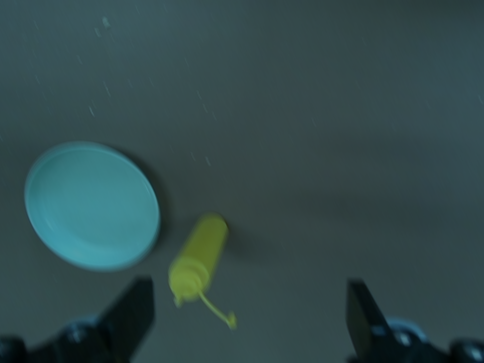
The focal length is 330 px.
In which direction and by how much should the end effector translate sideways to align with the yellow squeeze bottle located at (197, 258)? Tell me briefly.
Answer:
My estimate is 80 mm left.
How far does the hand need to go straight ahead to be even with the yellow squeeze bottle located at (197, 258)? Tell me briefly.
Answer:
223 mm along the approach axis.
